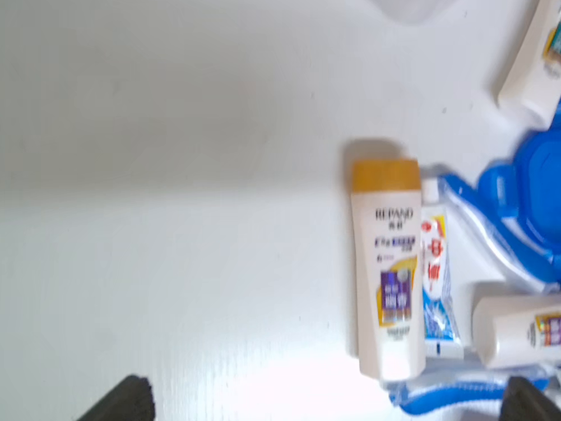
Identify whether the bottle is left or right of the gripper in the image.
Answer: right
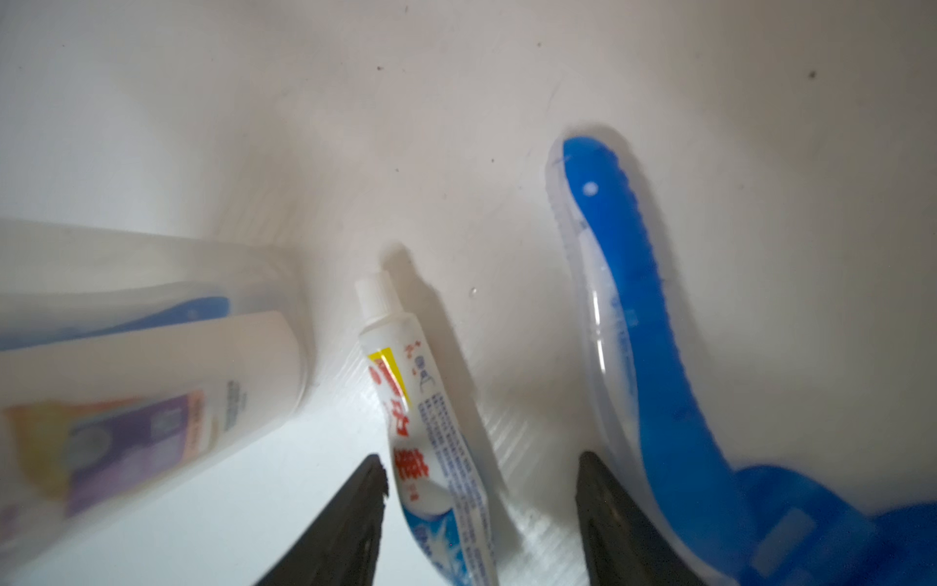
Identify whether the toothbrush @ x=638, y=303 is left or right of the gripper in the image.
Answer: right
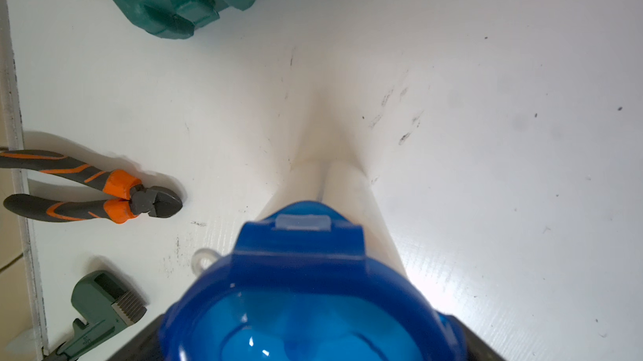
Identify whether the wrench @ x=103, y=299 is left or right of the gripper in the image.
Answer: left
